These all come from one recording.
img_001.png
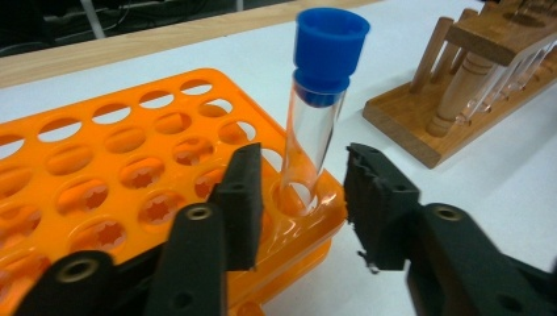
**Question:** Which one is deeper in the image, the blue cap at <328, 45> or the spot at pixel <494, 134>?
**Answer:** The spot at pixel <494, 134>

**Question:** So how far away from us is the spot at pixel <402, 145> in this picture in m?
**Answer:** 0.206 metres

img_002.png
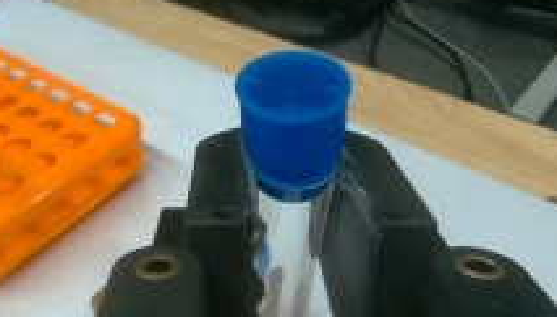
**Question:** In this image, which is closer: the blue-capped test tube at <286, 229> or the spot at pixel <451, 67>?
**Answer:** The blue-capped test tube at <286, 229>

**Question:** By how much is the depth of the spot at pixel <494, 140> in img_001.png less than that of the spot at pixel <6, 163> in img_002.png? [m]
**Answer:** 0.079 metres

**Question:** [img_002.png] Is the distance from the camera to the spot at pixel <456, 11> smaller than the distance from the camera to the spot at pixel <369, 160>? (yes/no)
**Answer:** No

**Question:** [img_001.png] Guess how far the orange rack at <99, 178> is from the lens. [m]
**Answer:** 0.114 metres

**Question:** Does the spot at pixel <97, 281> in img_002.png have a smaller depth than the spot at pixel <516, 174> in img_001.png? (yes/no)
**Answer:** No

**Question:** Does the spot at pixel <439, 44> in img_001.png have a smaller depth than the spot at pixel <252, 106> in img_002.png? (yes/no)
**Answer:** No

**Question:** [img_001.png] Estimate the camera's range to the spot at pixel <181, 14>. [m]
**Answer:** 1.776 metres

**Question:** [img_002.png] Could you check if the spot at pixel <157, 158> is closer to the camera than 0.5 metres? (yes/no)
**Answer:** Yes

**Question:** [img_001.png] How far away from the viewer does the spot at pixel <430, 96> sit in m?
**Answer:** 0.227 metres

